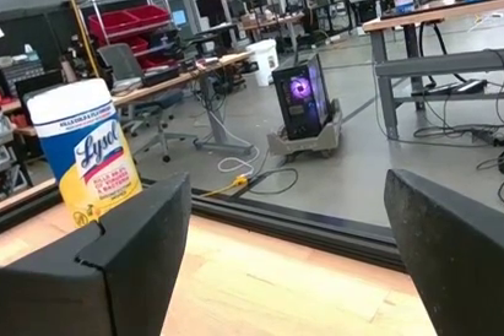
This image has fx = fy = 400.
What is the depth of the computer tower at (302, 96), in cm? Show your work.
Real size ~ 47.8 cm
Edge pixels: (295, 65), (312, 136)
Size in the image = sqrt((312 - 295)**2 + (136 - 65)**2) = 73 px
Depth = focal length * real size / size in the image = 400 * 47.8 / 73 = 261.9 cm
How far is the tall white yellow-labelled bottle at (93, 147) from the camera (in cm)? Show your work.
Real size ~ 9.9 cm
Edge pixels: (50, 163), (123, 136)
Size in the image = sqrt((123 - 50)**2 + (163 - 136)**2) = 78 px
Depth = focal length * real size / size in the image = 400 * 9.9 / 78 = 50.8 cm
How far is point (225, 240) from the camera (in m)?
0.47
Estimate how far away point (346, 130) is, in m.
2.96
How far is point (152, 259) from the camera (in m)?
0.08
